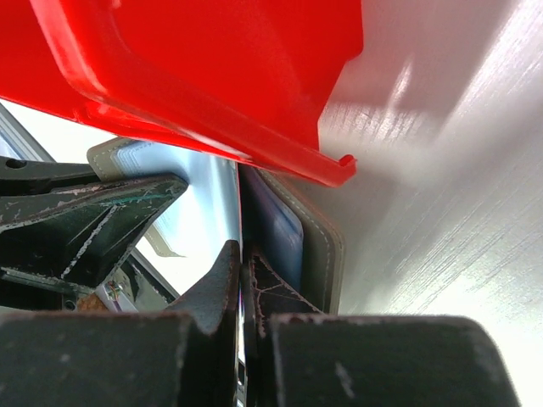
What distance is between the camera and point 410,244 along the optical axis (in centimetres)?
12.6

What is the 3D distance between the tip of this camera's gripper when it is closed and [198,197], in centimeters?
5.1

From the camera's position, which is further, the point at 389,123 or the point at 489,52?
the point at 389,123

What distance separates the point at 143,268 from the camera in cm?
37.8

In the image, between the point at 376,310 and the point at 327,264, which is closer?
the point at 327,264

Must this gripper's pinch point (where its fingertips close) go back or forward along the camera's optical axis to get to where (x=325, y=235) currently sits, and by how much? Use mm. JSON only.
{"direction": "back", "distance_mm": 30}

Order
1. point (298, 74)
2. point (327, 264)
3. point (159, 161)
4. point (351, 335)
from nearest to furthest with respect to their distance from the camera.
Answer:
point (351, 335)
point (298, 74)
point (327, 264)
point (159, 161)

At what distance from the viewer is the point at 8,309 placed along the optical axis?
0.17m

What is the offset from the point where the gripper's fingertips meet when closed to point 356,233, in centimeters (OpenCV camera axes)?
(4.4, -0.6, -0.9)

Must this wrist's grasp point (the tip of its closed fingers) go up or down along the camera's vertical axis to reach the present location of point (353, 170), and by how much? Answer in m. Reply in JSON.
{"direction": "up", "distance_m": 0.025}

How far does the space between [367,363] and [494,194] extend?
0.09 m

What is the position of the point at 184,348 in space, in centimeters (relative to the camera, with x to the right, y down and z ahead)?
(-0.8, 1.4, 3.4)

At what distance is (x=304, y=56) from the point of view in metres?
0.08

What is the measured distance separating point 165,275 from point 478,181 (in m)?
0.28

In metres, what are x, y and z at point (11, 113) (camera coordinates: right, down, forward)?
(-0.334, -0.116, 0.445)

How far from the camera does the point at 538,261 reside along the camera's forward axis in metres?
0.10

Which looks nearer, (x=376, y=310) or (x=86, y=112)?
(x=86, y=112)

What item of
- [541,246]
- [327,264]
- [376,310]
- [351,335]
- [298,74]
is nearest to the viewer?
[351,335]

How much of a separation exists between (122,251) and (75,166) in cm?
5.2

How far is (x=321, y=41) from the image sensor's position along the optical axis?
8.3 centimetres

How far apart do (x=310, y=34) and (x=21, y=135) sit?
52.1cm

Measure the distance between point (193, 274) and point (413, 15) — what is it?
0.755 ft

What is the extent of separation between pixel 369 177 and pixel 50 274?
16.0cm

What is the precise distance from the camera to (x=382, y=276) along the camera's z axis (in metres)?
0.14

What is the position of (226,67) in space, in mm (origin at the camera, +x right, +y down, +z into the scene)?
(-7, -22, 60)

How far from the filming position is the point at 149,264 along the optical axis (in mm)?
352

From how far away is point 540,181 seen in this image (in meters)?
0.09
